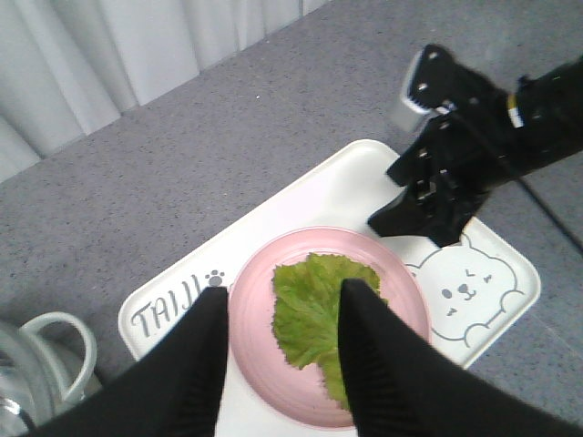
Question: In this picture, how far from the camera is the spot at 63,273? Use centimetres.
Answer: Around 50.5 cm.

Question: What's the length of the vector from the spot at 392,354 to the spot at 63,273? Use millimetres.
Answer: Around 500 mm.

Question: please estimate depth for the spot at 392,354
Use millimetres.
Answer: Around 81 mm.

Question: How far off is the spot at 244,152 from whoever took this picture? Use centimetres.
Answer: Around 58.7 cm.

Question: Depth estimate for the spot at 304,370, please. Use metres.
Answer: Around 0.433 m.

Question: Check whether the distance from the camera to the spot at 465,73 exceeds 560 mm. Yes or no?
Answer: No.

